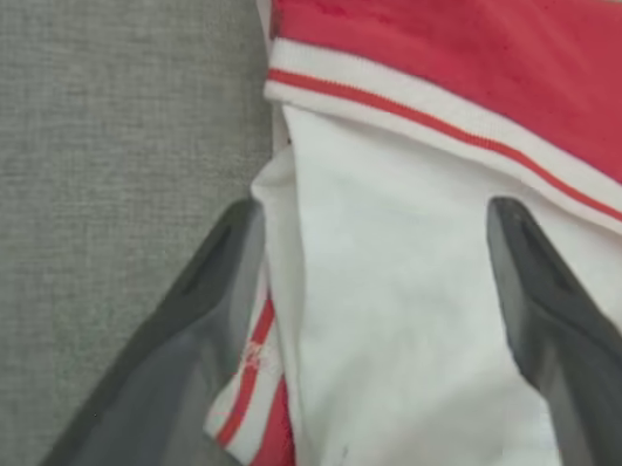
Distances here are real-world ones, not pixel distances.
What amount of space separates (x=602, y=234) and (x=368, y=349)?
0.087 metres

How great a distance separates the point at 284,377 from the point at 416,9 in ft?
0.349

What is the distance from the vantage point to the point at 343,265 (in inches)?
6.00

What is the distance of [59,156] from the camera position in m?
0.149

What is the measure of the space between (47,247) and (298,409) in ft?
0.240

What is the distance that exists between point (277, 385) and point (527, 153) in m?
0.098

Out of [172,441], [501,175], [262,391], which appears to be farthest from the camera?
[501,175]

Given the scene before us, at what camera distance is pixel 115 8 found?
15.8 centimetres

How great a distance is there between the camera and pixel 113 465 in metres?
0.065

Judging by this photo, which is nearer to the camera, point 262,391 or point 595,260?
point 262,391

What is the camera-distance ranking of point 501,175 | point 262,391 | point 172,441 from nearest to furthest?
point 172,441
point 262,391
point 501,175

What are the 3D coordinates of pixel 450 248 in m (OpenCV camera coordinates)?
(0.040, 0.004, 0.162)

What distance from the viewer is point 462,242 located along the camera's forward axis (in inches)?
6.41

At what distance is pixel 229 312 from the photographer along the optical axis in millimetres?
85

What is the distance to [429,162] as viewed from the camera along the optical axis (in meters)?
0.161

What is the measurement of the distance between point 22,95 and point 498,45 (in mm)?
132

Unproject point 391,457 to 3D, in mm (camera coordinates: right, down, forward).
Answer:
(20, 54, 142)

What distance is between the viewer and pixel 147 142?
0.155 m

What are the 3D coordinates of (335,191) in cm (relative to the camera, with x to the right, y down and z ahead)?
(0.7, -1.1, 15.2)

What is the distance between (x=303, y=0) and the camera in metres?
0.148

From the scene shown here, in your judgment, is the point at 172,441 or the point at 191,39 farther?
the point at 191,39

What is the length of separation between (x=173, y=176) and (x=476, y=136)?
85 millimetres
